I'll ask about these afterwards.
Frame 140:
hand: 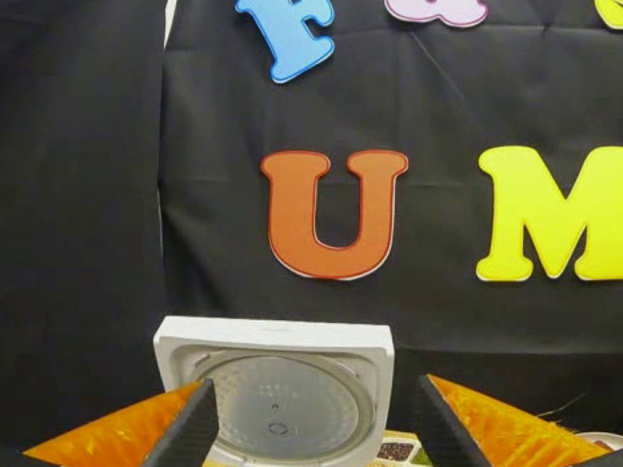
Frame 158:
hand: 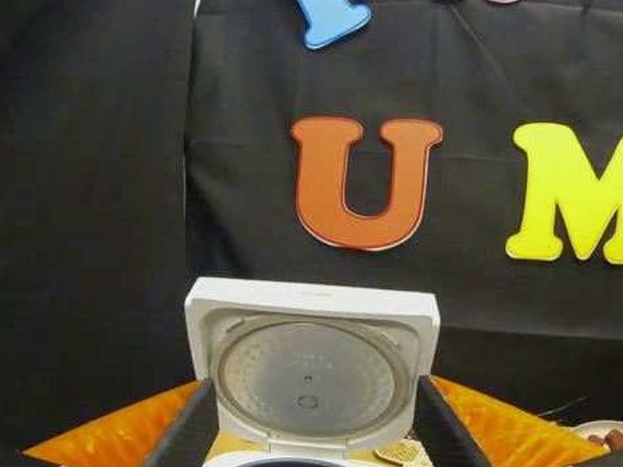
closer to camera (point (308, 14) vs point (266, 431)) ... point (266, 431)
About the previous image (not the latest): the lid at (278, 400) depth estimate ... 41.0 cm
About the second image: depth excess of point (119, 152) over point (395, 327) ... 47.7 cm
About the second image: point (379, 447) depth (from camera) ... 43.6 cm
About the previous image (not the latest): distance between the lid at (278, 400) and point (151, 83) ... 89.0 cm
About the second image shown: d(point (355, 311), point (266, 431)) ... 23.2 cm
